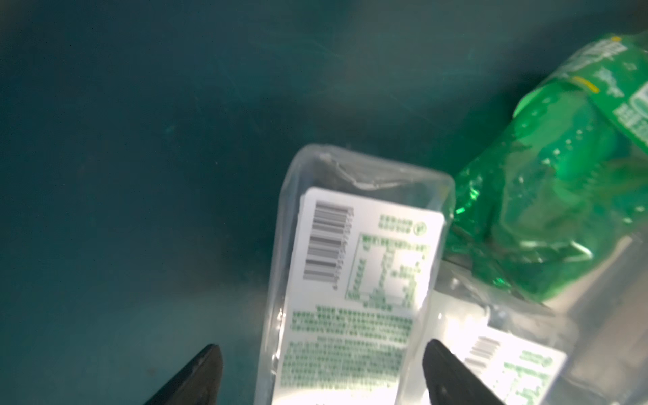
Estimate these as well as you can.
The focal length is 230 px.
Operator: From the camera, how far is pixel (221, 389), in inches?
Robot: 5.3 in
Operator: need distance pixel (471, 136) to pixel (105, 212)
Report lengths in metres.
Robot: 0.188 m
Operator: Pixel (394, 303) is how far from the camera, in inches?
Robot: 3.4 in
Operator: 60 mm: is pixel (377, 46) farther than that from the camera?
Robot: yes
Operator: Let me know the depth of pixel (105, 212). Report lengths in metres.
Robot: 0.110 m
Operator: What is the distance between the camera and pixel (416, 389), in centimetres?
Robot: 10.3 cm
